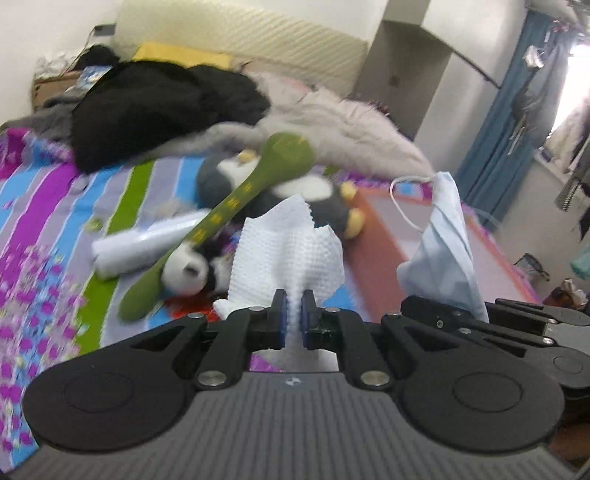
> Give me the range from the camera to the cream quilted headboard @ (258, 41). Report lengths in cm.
156.1cm.
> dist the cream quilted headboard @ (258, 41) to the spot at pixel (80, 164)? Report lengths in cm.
160.4cm.
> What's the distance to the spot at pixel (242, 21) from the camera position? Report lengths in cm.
144.6cm.
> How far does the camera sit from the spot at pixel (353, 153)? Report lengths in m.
0.789m.
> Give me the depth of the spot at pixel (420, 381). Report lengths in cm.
5.4cm.
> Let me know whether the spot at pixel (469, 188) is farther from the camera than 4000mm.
No.
